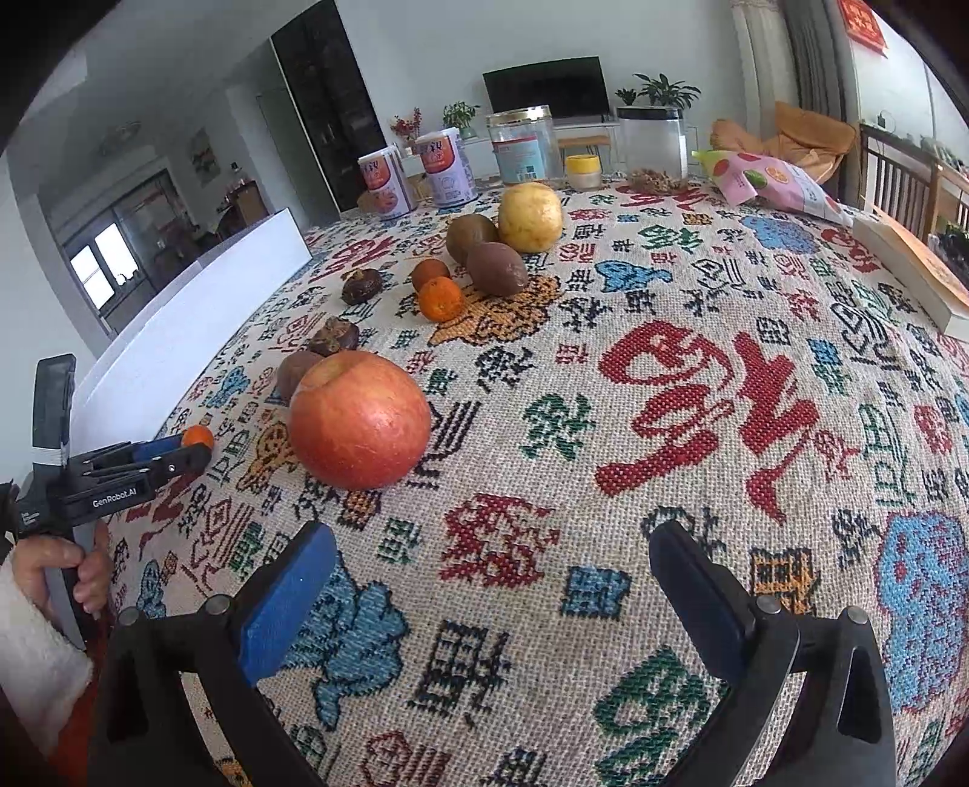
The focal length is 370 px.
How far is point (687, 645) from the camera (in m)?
0.10
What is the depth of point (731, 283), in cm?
21.7
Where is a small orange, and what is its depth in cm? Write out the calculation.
Pixel: (439, 299)
Edge pixels: (420, 309), (461, 289)
Span in pixels = √((461 - 420)² + (309 - 289)²) = 46 px
Physical span ≈ 3.2 cm
Depth = focal length × physical span / span in pixels = 370 × 3.2 / 46 = 25.7 cm
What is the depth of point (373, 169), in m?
0.46
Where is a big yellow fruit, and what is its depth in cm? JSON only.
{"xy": [530, 214], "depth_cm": 26.1}
